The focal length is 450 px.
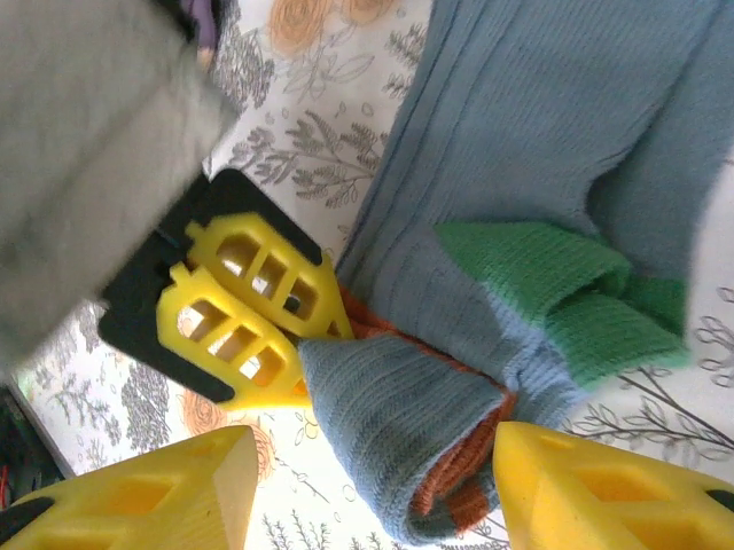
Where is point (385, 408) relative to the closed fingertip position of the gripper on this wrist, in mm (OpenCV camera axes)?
(3, -3, 15)

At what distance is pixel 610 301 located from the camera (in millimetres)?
99

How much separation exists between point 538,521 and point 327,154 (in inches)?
5.93

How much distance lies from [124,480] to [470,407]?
0.072 meters

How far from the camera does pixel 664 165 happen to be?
0.112 metres

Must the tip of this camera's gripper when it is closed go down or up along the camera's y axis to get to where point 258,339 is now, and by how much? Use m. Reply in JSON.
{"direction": "up", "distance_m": 0.018}

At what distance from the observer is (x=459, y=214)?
133mm

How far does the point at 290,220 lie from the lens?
0.417 feet

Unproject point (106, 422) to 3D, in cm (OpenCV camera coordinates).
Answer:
(-17.2, 9.6, 28.9)

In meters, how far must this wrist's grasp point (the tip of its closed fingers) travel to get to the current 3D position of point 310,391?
0.036

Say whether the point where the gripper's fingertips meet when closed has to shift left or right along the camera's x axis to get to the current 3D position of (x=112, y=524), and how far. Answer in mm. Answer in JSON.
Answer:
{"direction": "left", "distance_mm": 35}

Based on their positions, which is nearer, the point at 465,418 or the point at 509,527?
the point at 509,527

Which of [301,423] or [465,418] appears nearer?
[465,418]

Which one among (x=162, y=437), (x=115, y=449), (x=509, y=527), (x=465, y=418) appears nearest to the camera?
(x=509, y=527)

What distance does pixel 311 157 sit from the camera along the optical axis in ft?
0.618

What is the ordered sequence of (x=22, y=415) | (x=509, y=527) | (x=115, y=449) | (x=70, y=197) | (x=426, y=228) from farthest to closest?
(x=22, y=415) → (x=115, y=449) → (x=426, y=228) → (x=509, y=527) → (x=70, y=197)

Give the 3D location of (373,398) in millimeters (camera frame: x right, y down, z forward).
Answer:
(1, 31, 111)

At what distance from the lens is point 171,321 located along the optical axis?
106 millimetres

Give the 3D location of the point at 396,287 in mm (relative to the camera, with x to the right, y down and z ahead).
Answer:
(8, 4, 139)

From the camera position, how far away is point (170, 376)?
0.353ft

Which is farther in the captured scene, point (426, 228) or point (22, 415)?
point (22, 415)

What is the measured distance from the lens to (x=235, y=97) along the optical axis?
224mm

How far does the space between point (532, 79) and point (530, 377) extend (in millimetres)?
86

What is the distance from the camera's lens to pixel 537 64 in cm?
13.1

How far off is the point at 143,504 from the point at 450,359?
0.078 metres

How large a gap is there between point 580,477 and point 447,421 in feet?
0.119

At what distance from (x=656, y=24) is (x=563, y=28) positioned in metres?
0.023
